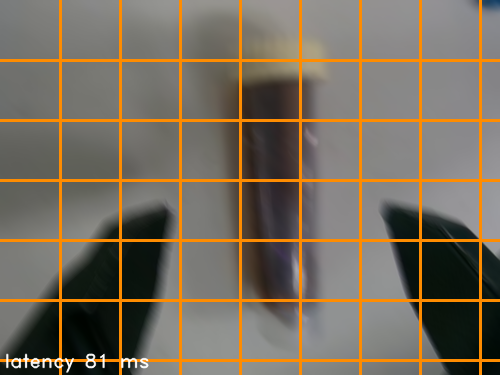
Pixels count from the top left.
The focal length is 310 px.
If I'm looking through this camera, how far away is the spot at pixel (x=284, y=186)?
Depth: 4.6 in.
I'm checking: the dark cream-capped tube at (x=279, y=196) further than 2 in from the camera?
Yes.
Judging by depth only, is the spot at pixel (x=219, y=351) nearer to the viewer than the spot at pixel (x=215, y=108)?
No.
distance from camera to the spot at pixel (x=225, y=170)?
Approximately 5.2 in.
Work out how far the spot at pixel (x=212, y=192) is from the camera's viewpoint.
Somewhere near 5.1 in.
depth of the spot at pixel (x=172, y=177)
I'd estimate 4.8 in.
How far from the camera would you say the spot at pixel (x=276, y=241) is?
4.8 in from the camera.
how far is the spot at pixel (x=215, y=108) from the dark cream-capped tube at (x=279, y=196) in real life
I get 1.7 in.
